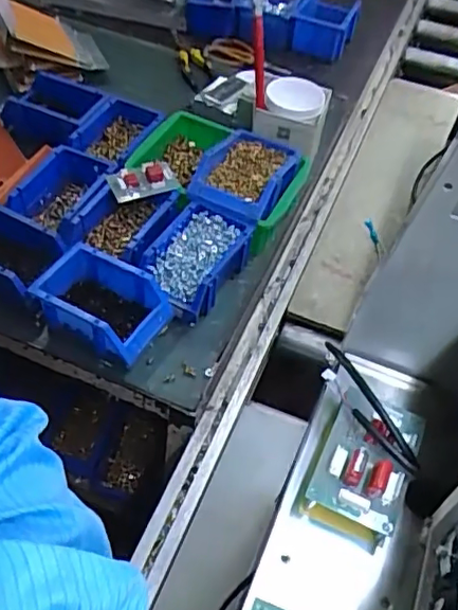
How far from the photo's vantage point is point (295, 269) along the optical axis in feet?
3.057

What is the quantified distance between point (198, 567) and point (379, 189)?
669 millimetres

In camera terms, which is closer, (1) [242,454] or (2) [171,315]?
(1) [242,454]

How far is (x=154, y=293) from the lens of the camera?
778 mm

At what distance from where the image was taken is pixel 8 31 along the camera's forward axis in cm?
105.7

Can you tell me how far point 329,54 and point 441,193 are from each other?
1.035 metres

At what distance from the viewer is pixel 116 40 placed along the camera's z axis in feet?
3.703

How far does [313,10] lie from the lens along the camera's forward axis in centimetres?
119.9

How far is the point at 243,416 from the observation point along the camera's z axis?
2.488 ft

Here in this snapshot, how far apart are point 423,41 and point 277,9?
1.155 ft

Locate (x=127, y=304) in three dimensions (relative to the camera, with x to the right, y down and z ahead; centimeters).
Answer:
(-13.5, 0.0, 81.1)

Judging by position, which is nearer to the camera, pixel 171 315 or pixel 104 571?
pixel 104 571

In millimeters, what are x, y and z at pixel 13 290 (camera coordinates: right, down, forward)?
(-272, -18, 767)

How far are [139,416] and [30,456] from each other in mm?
784

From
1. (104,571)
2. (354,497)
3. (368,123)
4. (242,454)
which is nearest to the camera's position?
(104,571)

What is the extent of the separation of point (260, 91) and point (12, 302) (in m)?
0.462

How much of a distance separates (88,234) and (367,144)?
0.565 m

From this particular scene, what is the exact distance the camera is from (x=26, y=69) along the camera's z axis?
106.5 centimetres

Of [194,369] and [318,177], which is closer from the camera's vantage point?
[194,369]

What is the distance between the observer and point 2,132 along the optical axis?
3.305 feet

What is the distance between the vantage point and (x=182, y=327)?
0.815 meters

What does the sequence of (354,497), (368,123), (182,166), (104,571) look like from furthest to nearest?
(368,123) → (182,166) → (354,497) → (104,571)

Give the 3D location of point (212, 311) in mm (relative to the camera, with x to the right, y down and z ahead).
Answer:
(-23, 10, 831)
